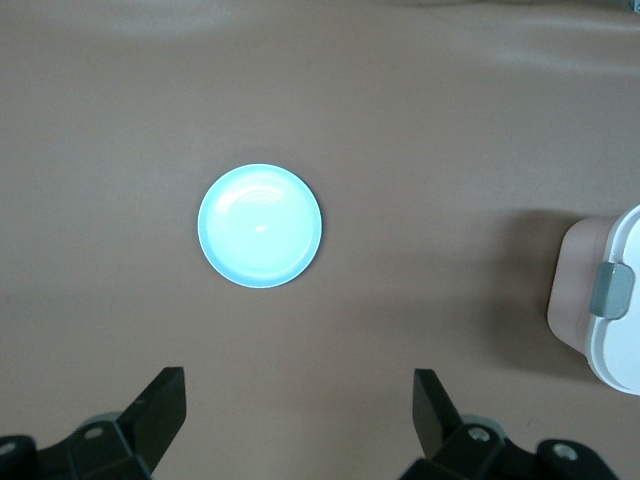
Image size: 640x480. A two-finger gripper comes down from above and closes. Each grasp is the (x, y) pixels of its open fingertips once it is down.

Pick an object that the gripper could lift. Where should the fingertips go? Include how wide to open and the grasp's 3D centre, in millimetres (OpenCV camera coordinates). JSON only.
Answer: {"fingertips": [[279, 222], [325, 219]], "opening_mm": 69, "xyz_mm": [-32, -36, 594]}

